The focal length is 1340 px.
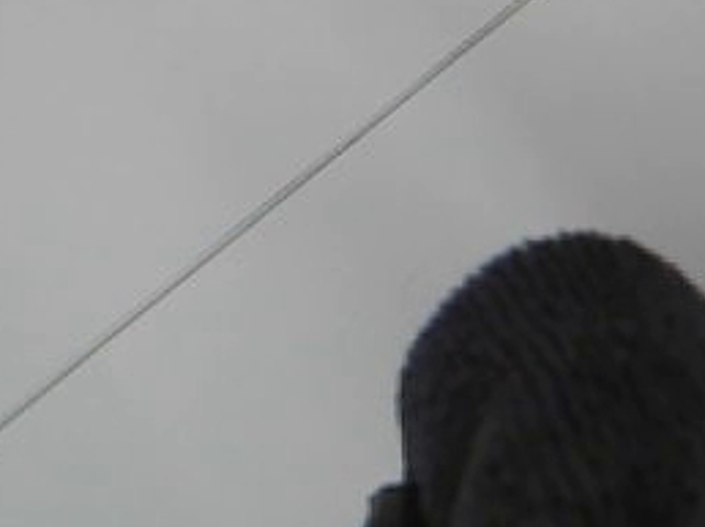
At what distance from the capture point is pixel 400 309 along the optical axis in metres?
0.48

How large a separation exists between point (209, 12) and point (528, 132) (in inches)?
5.88

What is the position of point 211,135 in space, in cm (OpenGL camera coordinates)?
(-5.5, 5.1, -53.4)

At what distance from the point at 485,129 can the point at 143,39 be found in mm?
155

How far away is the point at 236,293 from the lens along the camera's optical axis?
506 millimetres

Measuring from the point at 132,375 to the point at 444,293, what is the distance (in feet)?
0.40

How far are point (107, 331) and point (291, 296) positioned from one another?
7.3cm

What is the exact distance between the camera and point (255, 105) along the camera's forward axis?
0.53 m

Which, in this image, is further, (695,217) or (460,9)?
(460,9)

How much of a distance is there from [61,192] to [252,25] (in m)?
0.10

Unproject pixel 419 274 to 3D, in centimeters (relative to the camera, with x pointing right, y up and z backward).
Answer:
(2.4, -0.4, -48.5)

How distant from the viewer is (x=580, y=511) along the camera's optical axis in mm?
88

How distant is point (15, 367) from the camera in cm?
52.3

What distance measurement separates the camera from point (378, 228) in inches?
19.59

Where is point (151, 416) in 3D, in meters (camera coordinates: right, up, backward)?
(-0.072, -0.055, -0.498)

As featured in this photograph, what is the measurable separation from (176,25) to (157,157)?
0.195ft

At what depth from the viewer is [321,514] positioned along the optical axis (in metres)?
0.46

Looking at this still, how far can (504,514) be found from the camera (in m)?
0.09

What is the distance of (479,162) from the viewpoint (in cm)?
49.4
